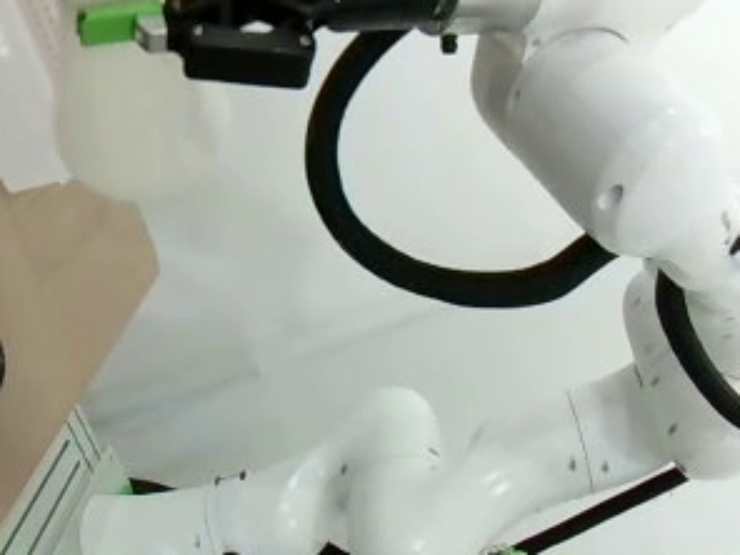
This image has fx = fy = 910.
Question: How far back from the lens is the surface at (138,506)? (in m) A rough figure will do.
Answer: 1.0 meters

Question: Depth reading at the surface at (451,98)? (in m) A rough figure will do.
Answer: 1.6 meters

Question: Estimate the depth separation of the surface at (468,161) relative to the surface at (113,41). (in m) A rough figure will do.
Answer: 1.3 meters

